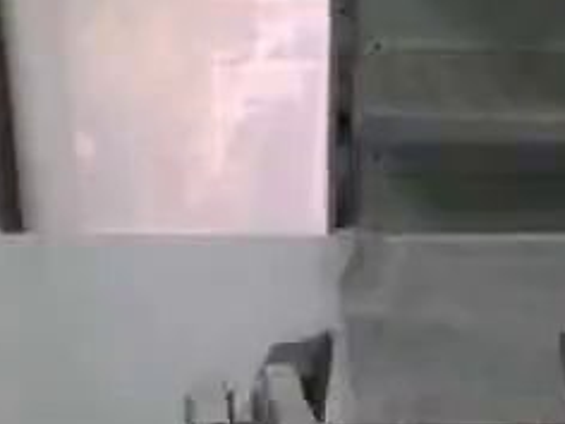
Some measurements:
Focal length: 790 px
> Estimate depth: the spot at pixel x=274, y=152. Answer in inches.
65.7
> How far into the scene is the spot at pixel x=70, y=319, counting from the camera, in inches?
17.2
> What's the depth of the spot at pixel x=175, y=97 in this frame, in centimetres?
166.0
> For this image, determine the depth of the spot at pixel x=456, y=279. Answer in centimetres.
46.8
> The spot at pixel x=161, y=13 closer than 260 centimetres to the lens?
yes
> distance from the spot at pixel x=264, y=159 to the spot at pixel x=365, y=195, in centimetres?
30.3
